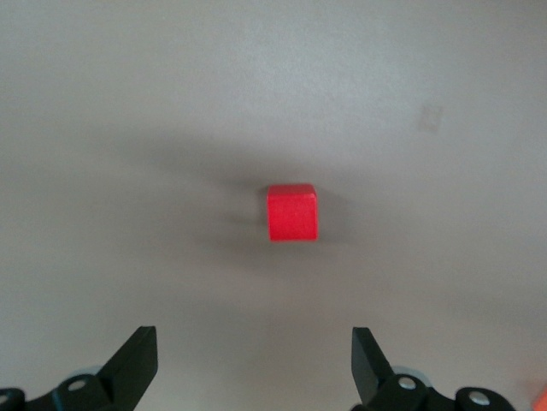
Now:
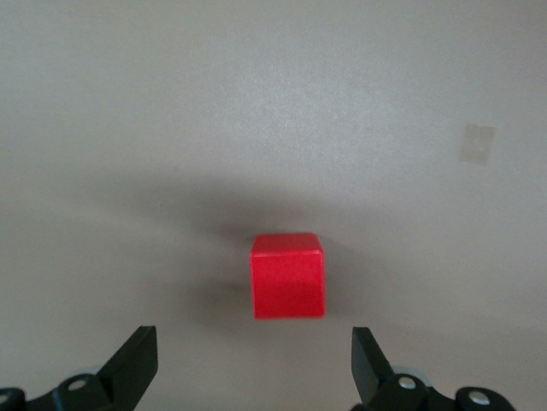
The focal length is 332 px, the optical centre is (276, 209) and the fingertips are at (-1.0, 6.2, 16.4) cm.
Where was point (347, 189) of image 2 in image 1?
[335, 152]
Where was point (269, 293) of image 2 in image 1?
[280, 224]
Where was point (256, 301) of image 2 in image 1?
[271, 230]
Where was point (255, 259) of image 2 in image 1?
[269, 201]
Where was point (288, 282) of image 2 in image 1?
[293, 217]
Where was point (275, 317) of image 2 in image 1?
[284, 239]
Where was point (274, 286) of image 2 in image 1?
[283, 220]
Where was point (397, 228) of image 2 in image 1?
[372, 180]
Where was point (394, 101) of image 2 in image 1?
[370, 86]
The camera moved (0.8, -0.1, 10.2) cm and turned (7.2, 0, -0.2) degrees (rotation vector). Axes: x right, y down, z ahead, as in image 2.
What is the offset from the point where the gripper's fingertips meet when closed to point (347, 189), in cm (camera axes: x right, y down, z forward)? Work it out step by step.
In image 1: (335, 152)
Lens distortion: small
Without the rotation = (335, 152) rotated by (-7.2, 0, 0.2) degrees = (334, 194)
Shift in x = 334 - 347 = -13 px
Pixels from centre = 334 - 276 = 58 px
Depth = (focal length * move right - pixels from centre * move ahead) / shift = (332 * 0.8 - 58 * 10.2) / (-13) = (265.6 - 591.6) / (-13) = -326 / (-13) = 25.1 cm
Right of the camera = (x - centre x) * depth / focal length = (347 - 276) * 25.1 / 332 = 5.4 cm
Down from the camera = (y - centre y) * depth / focal length = (189 - 209) * 25.1 / 332 = -1.5 cm
From the fingertips = (right, down, depth) - fingertips = (5.4, -1.5, 25.1) - (-1.0, 6.2, 16.4) = (6.4, -7.7, 8.7) cm
Between the fingers? no
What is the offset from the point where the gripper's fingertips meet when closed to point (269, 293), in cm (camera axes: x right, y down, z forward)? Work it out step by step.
In image 1: (280, 224)
Lens distortion: small
Without the rotation = (280, 224) rotated by (-7.2, 0, 0.2) degrees = (280, 266)
Shift in y = 266 - 293 = -27 px
Pixels from centre = 266 - 209 = 57 px
Depth = (focal length * move down - pixels from centre * move ahead) / shift = (332 * (-0.1) - 57 * 10.2) / (-27) = (-33.2 - 581.4) / (-27) = -614.6 / (-27) = 22.8 cm
Right of the camera = (x - centre x) * depth / focal length = (269 - 276) * 22.8 / 332 = -0.5 cm
Down from the camera = (y - centre y) * depth / focal length = (293 - 209) * 22.8 / 332 = 5.8 cm
From the fingertips = (right, down, depth) - fingertips = (-0.5, 5.8, 22.8) - (-1.0, 6.2, 16.4) = (0.5, -0.4, 6.4) cm
Between the fingers? no
